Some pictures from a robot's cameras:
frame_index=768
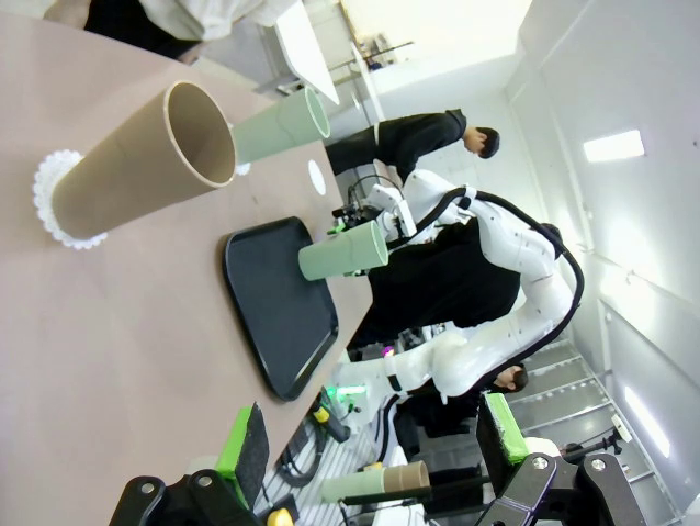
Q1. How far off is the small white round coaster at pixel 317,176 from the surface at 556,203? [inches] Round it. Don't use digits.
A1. One hundred sixty-six inches.

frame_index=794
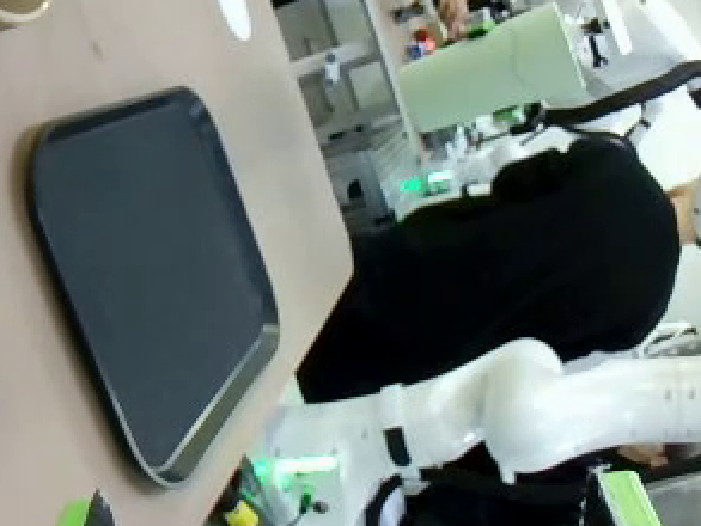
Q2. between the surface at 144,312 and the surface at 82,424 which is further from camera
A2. The surface at 144,312.

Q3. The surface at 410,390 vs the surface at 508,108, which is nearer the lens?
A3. The surface at 508,108.

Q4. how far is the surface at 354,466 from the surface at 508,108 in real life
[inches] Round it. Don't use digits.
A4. Twenty-one inches.

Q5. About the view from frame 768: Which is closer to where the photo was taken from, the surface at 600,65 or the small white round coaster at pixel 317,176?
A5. The small white round coaster at pixel 317,176.

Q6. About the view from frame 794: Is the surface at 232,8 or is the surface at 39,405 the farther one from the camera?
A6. The surface at 232,8.

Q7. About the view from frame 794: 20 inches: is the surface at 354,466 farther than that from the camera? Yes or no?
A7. Yes.

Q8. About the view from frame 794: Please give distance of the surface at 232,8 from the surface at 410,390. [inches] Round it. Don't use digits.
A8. Twenty-one inches.

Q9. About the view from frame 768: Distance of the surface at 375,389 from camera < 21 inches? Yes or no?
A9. No.

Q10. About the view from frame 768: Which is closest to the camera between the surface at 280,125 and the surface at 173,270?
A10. The surface at 173,270.

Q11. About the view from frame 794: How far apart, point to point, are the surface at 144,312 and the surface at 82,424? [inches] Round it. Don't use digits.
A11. Five inches.

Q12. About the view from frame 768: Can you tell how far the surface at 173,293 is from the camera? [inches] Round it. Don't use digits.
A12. Sixteen inches.

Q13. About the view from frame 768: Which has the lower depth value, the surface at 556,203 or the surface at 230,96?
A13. The surface at 230,96.

